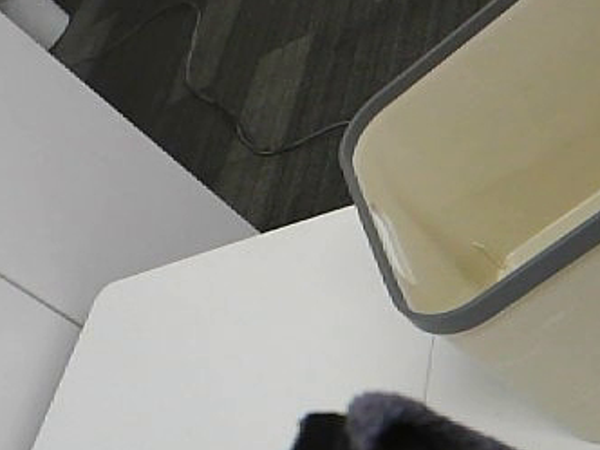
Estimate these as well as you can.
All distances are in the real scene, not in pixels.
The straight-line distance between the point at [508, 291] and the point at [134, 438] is 622 millimetres.
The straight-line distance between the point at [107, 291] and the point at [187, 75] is 2024 millimetres.
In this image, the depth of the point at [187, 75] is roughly 3166 millimetres.
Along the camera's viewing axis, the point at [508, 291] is 492 millimetres out.
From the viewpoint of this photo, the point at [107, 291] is 1242 millimetres away.
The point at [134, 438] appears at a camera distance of 1000 millimetres.
